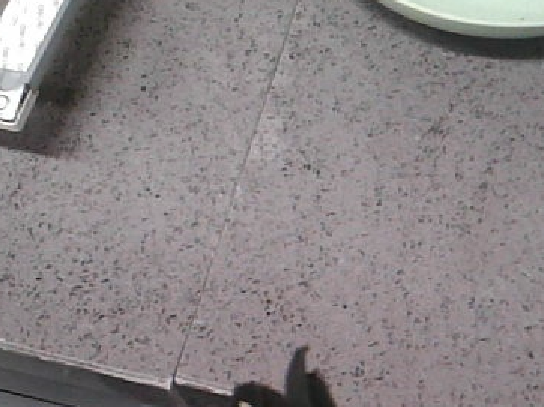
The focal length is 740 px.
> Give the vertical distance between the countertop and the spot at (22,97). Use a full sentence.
Measured up from the countertop, the spot at (22,97) is at 0.037 m.
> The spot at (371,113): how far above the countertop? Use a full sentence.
Measured up from the countertop, the spot at (371,113) is at 0.000 m.
